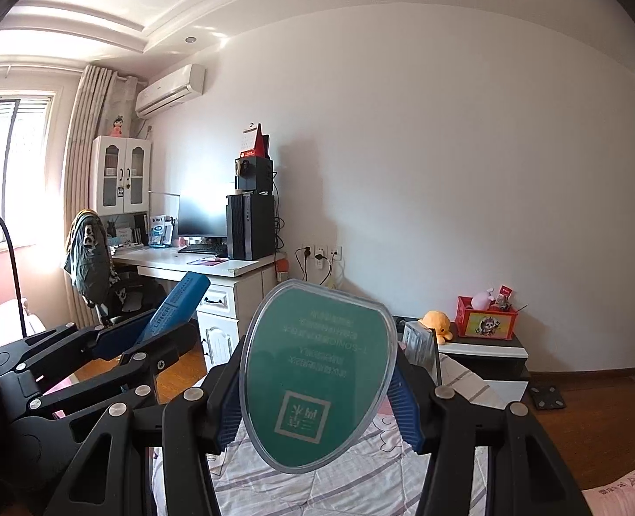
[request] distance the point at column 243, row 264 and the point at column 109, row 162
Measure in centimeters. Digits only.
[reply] 168.2
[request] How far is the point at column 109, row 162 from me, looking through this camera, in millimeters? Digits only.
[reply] 1709
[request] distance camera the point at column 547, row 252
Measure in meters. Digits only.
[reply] 1.192
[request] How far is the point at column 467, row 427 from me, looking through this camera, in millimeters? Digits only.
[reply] 54
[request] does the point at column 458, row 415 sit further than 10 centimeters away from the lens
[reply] no
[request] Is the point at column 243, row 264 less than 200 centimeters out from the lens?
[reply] yes
